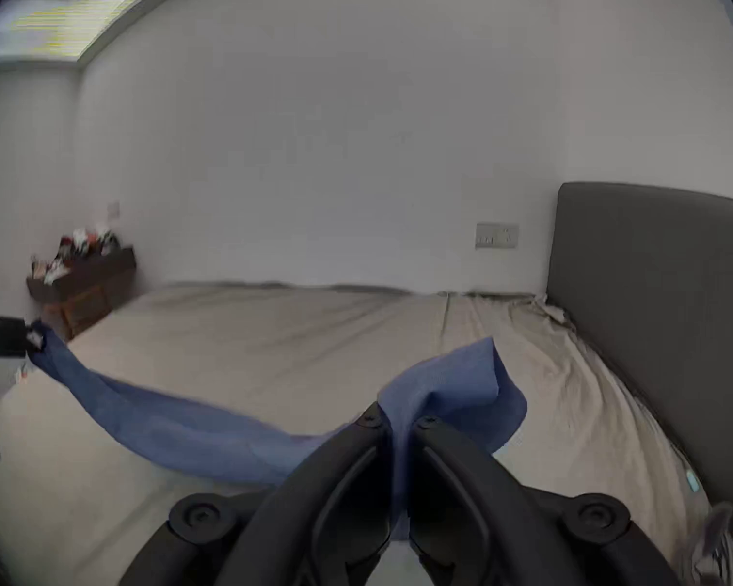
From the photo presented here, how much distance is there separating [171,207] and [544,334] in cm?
165.4

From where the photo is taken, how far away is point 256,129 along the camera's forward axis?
907 mm

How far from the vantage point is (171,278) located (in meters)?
1.180

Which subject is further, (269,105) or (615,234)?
(269,105)

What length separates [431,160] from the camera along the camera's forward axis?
87.7cm

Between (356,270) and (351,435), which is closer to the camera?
(351,435)

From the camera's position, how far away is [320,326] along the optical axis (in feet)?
3.461

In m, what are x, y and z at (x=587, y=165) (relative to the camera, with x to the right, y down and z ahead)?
(0.726, -0.434, 0.653)

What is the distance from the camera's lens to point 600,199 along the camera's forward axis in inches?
21.96

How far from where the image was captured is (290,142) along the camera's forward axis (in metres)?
0.913

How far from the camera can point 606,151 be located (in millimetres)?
543

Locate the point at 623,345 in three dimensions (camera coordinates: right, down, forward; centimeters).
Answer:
(63.0, 13.4, 47.3)

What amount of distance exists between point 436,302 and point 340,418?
0.623m

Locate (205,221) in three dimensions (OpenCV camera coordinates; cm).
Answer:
(-71.0, -30.4, 106.0)

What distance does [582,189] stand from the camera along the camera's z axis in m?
0.642

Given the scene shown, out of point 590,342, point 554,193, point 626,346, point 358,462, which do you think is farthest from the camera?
point 554,193

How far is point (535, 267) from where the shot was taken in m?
0.946

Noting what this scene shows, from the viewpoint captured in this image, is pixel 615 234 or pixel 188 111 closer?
pixel 615 234

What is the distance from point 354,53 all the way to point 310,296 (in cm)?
97.1

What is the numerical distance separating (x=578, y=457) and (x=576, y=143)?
980mm

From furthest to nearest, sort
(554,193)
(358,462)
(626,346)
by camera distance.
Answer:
(554,193) → (626,346) → (358,462)

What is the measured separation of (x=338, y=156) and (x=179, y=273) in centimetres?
93.4

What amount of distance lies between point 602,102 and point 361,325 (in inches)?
45.89
